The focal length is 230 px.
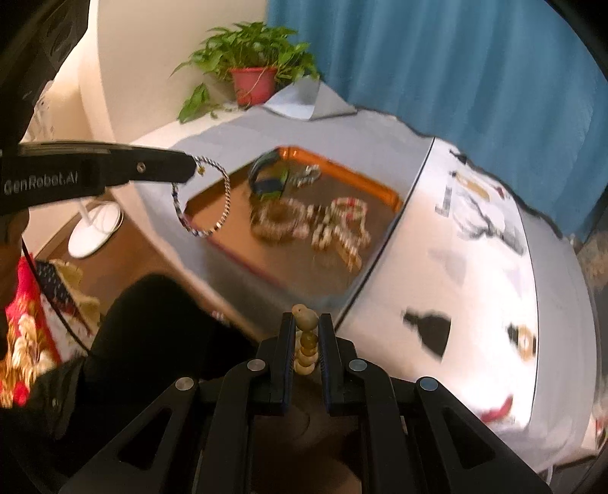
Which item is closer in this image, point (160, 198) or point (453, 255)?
point (453, 255)

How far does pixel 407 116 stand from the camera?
59.4 centimetres

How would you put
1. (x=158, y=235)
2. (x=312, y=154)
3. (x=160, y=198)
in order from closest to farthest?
1. (x=160, y=198)
2. (x=312, y=154)
3. (x=158, y=235)

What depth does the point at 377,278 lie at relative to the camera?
10.50 inches

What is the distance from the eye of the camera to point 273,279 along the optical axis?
235mm

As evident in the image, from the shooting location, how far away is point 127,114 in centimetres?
42.4

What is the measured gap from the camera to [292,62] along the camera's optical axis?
1.643ft

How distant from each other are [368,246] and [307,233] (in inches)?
3.16

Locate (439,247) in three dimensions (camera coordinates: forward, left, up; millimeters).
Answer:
(309, -202, 14)

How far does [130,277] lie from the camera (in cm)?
81.5

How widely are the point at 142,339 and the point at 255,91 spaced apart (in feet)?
2.248

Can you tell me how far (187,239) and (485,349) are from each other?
450 mm

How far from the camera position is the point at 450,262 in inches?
11.53

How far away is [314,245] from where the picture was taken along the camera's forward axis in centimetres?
28.8

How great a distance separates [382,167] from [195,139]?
436 millimetres

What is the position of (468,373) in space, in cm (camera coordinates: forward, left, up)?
(19.4, -18.7, -13.3)
